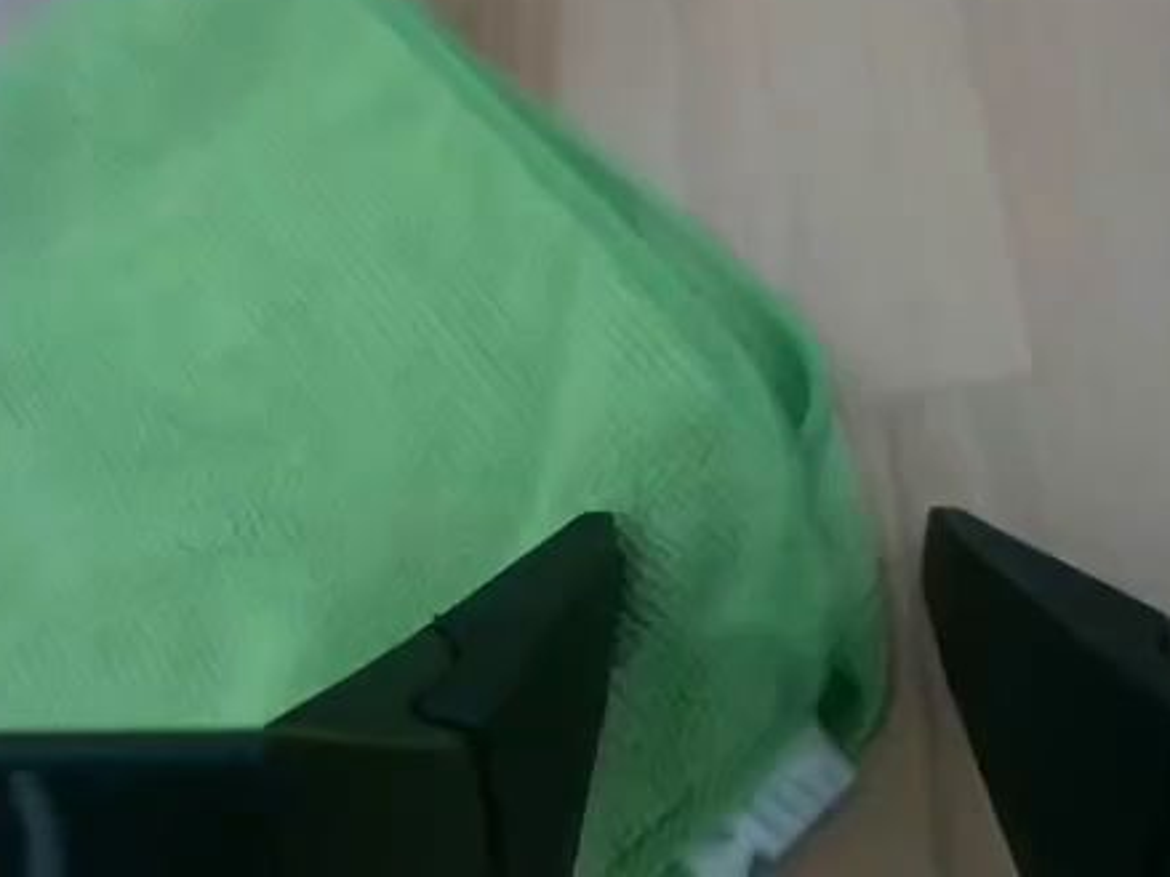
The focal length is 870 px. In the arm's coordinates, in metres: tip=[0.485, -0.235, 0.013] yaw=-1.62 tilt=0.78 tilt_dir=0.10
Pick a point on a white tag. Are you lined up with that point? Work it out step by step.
White tag: at (768, 798)
Where the gripper would land if lowered straight down: (776, 556)
Gap right in the image ≈ -0.003 m
Gap up in the image ≈ -0.028 m
Image right, in the arm's axes = (cos(yaw), sin(yaw)) = (cos(-1.62), sin(-1.62)) = (-0.049, -0.999)
Image up, in the arm's axes = (-sin(yaw), cos(yaw)) = (0.999, -0.049)
Move = gap right * image right + gap up * image up = -0.003 * (-0.049, -0.999) + (-0.028) * (0.999, -0.049) = (-0.028, 0.004) m
Goal = tip + move = (0.485, -0.235) + (-0.028, 0.004) = (0.457, -0.231) m
Length of the move = sqrt((-0.028)^2 + 0.004^2) = 0.028 m
Lined up (within 0.02 m)? 0.028 >= 0.02, so no
